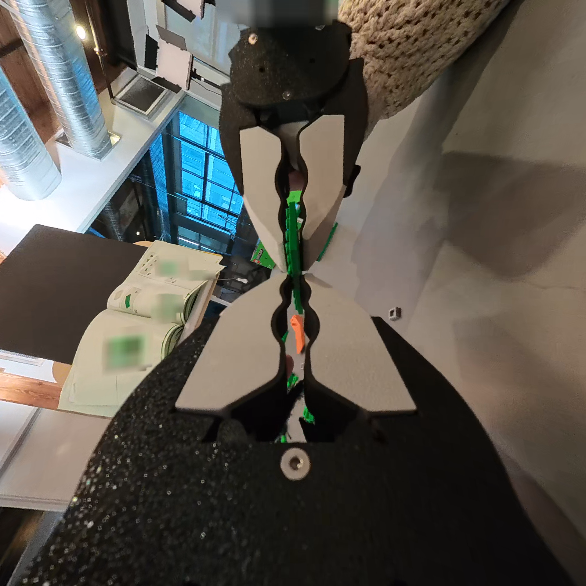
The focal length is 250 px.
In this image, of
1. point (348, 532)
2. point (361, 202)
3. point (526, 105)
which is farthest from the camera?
point (361, 202)

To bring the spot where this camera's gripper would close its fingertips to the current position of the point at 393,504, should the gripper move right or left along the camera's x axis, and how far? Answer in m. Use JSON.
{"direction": "right", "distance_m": 0.017}

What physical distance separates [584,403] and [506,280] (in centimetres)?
5.5

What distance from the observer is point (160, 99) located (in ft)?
11.381

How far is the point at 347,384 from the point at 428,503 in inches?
1.16

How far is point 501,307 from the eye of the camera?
11.4 cm

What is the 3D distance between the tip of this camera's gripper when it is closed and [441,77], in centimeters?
25.5

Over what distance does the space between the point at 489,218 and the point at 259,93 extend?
0.497 ft

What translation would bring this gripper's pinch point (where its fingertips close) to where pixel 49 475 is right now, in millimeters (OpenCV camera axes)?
(-2682, 2020, 2567)

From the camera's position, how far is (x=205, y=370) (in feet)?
0.240

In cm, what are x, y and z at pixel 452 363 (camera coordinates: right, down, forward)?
(8.2, 3.7, 12.7)

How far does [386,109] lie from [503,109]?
9.5cm

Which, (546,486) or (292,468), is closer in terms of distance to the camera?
(292,468)

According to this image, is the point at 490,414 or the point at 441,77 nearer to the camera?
the point at 490,414

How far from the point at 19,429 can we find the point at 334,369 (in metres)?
4.327

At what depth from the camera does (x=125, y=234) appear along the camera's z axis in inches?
177.51

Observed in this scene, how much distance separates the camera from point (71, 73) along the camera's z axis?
7.197 ft

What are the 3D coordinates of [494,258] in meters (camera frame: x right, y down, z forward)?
(0.102, -0.018, 0.125)

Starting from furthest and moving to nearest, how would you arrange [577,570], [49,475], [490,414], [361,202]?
[49,475] → [361,202] → [490,414] → [577,570]

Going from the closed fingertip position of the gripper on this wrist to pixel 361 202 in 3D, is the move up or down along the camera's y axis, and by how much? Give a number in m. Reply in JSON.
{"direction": "up", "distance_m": 0.105}

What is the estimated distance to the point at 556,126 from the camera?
0.118 m

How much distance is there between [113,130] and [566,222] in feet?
14.140

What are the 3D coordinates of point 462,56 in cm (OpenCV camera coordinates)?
(14.4, -20.1, 20.9)

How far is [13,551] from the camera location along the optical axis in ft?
8.141

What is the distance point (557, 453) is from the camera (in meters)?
0.082

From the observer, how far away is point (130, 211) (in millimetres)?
4489
